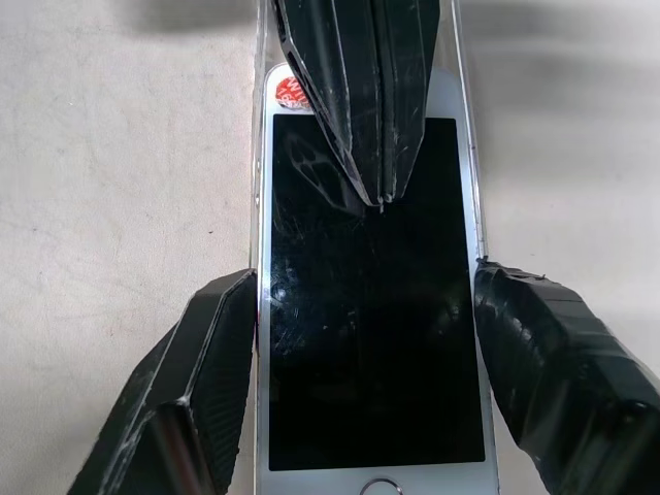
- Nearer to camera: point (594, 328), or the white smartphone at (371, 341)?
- Point (594, 328).
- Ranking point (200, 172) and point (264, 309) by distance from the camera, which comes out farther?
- Point (200, 172).
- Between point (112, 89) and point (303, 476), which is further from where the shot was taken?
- Point (112, 89).
